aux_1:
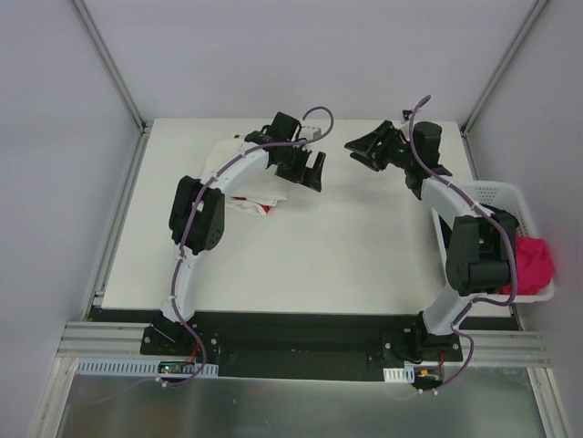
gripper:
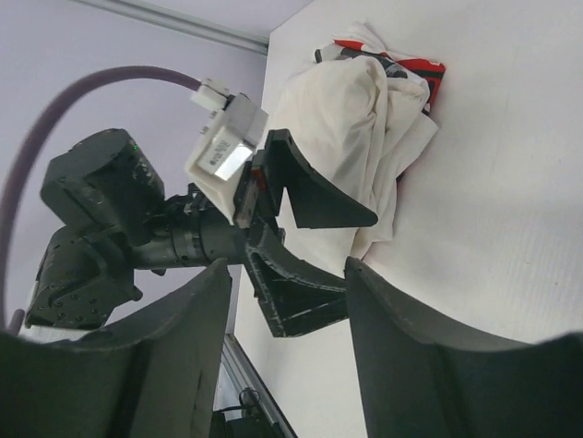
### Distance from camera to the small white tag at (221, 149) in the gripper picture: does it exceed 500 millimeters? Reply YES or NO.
NO

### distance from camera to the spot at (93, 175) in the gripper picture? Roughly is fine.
234 millimeters

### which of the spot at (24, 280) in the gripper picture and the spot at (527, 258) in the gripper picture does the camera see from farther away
the spot at (24, 280) in the gripper picture

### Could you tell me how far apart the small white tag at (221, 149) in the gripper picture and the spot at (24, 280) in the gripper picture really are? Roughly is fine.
735 millimeters

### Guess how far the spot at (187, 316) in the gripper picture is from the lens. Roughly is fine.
87 millimeters

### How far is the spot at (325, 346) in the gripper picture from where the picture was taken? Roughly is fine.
504 millimeters

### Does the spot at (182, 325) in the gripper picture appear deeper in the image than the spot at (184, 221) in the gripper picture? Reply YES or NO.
NO

